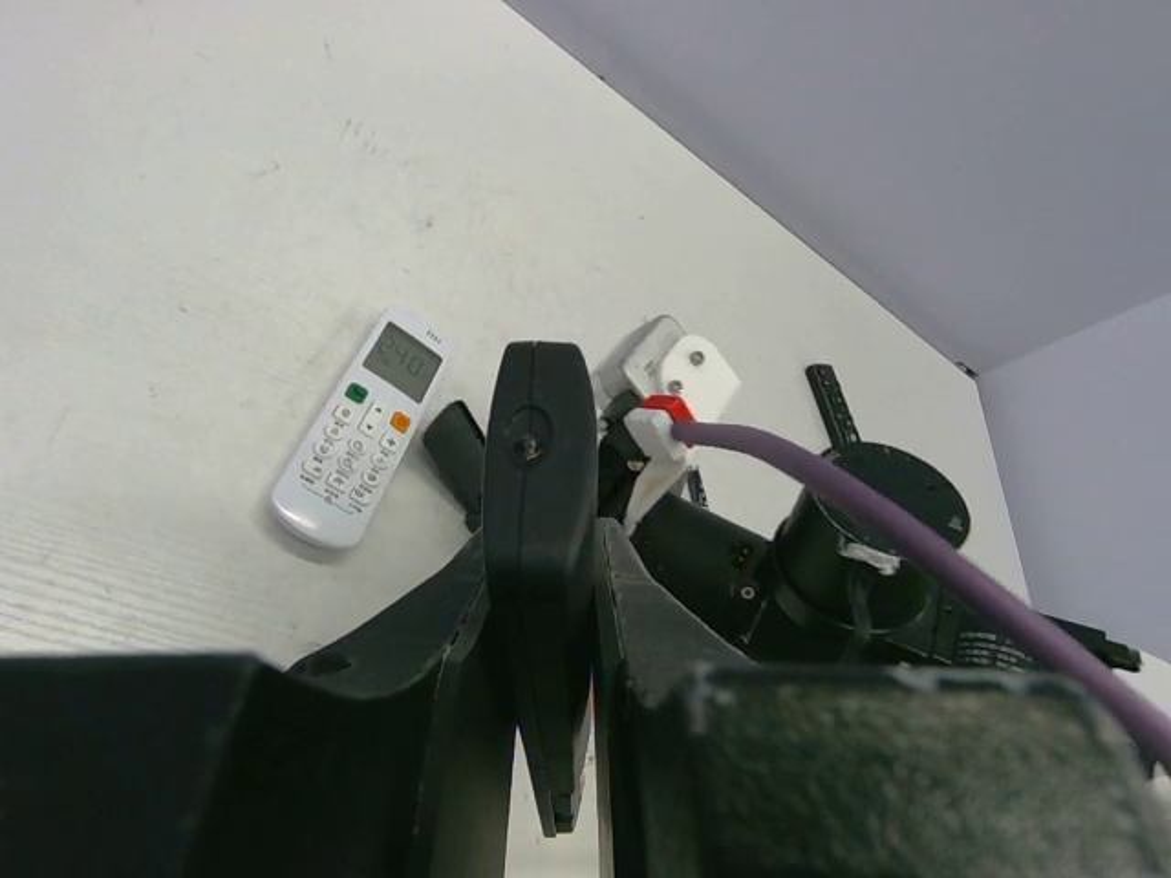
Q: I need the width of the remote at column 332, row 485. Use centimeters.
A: 4.4 centimeters
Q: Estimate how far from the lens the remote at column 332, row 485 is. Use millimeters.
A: 334 millimeters
